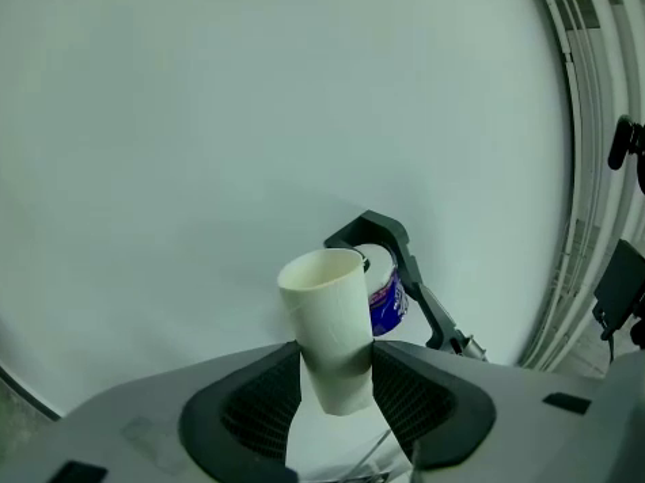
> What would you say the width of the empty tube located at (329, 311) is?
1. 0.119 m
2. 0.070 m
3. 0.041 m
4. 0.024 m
3
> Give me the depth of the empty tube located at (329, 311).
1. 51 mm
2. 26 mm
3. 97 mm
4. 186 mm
3
